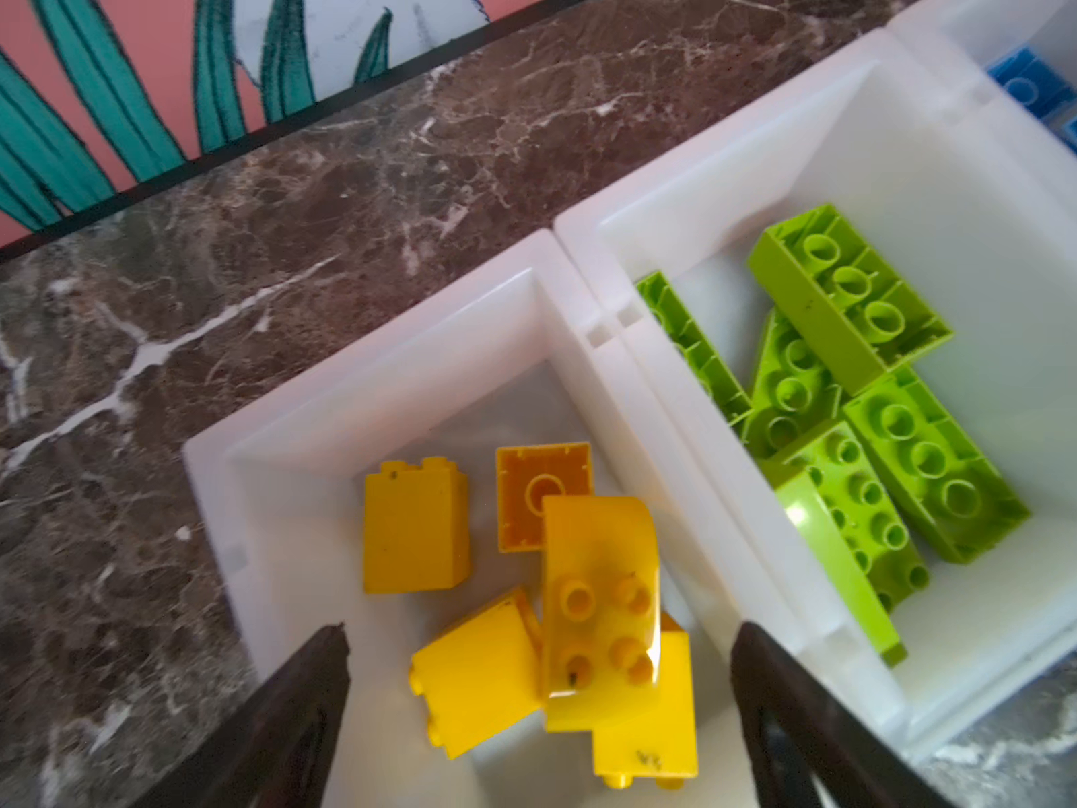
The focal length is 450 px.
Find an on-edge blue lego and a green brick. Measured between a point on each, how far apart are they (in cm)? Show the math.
On-edge blue lego: pixel (1034, 85), depth ≈ 19.3 cm
Green brick: pixel (962, 509), depth ≈ 16.9 cm
Offset in the image plane ≈ 17.1 cm
Depth offset = 19.3 - 16.9 = 2.4 cm
Total distance = sqrt(offset in the image plane^2 + depth offset^2) = sqrt(17.1^2 + 2.4^2) = 17.3 cm
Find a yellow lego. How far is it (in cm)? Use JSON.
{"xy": [415, 497], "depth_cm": 16.3}
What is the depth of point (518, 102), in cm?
24.1
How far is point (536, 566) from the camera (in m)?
0.185
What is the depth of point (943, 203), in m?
0.139
